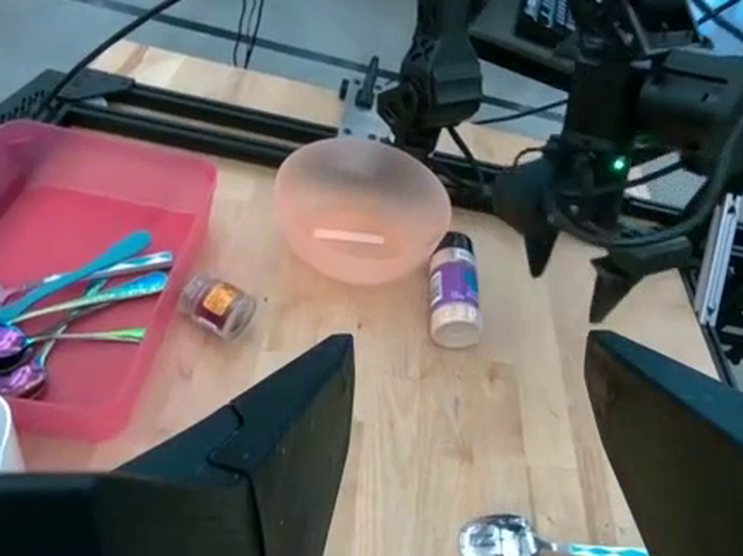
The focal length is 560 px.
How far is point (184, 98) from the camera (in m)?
0.642
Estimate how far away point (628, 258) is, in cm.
38.9
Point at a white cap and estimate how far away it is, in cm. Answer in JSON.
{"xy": [455, 332], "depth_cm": 51.0}
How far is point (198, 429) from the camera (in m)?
0.068
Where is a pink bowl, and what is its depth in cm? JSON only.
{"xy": [361, 210], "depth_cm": 60.0}
